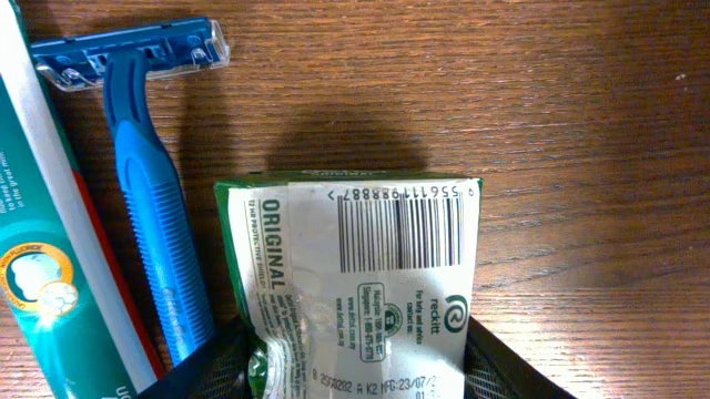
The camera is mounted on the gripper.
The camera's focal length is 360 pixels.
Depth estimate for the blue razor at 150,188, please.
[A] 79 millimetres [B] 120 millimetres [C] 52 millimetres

[A]

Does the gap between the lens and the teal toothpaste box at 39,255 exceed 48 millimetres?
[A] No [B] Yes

[B]

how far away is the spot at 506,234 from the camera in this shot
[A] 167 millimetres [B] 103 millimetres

[B]

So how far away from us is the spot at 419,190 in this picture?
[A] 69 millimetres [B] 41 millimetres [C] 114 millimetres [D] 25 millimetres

[A]

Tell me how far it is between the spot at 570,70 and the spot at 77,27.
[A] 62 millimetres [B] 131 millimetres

[B]

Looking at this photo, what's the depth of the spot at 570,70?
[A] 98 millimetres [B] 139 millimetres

[A]

